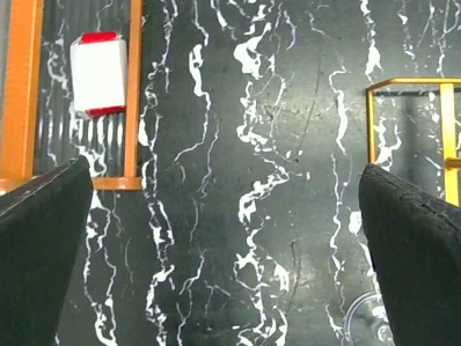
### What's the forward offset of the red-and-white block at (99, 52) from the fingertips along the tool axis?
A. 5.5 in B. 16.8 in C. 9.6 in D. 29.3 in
C

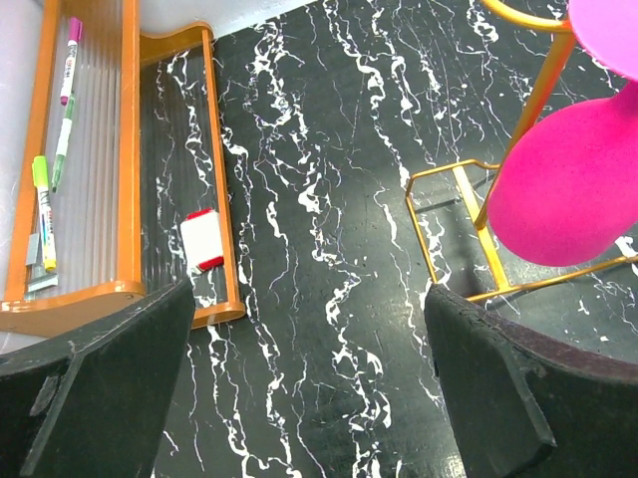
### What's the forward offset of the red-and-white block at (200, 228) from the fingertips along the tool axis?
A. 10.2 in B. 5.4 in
A

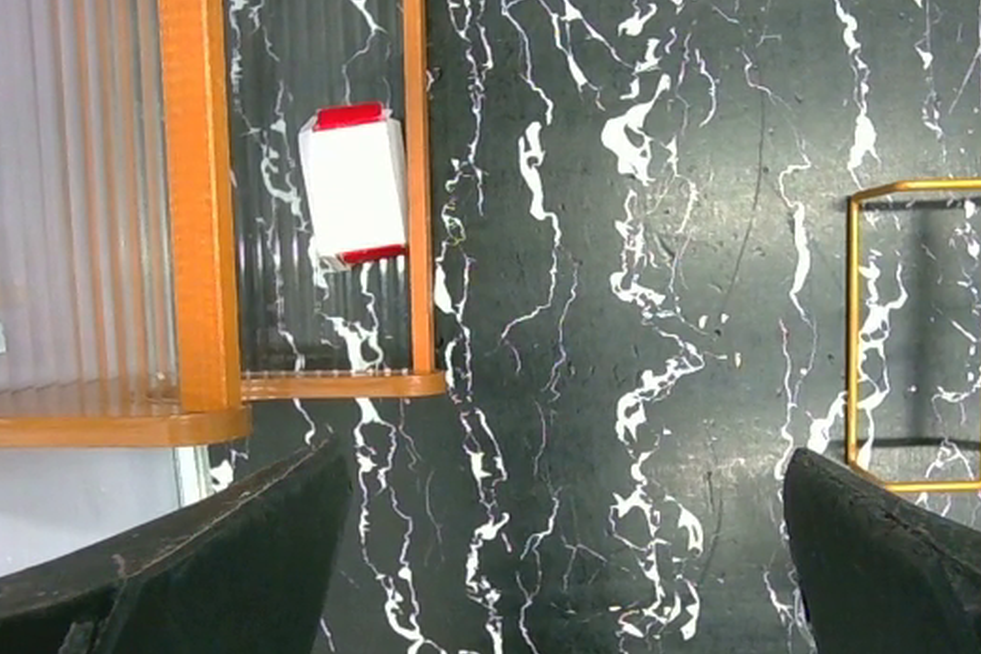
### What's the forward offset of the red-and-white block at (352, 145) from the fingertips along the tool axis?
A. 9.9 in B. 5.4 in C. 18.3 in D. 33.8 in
A

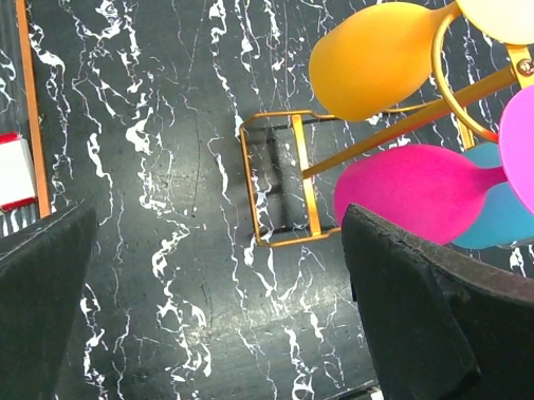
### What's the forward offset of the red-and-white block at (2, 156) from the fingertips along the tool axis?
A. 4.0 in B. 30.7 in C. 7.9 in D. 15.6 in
C

